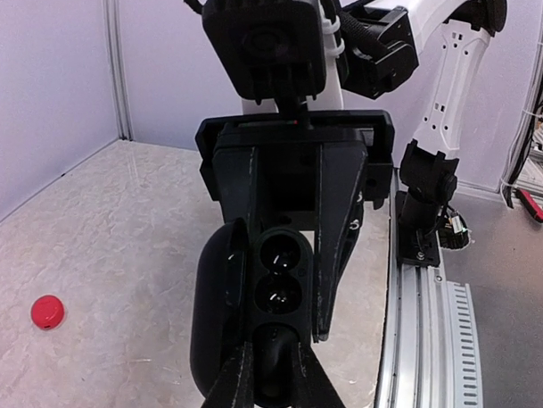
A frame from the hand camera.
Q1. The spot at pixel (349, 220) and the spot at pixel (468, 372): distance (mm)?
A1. 315 mm.

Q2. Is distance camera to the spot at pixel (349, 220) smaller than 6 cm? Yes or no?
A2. No.

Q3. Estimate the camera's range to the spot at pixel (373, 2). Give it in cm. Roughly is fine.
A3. 24 cm.

